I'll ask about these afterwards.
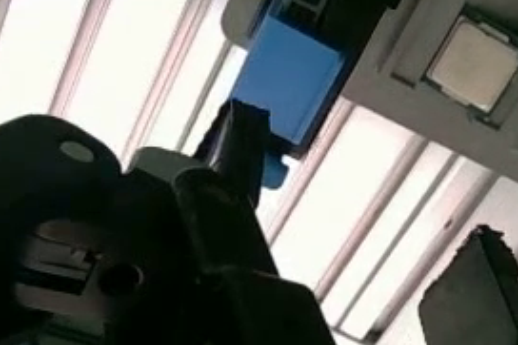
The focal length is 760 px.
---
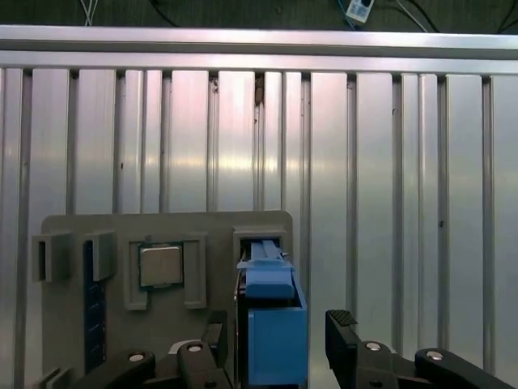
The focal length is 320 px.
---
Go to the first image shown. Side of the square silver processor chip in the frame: right.
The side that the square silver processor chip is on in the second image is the left.
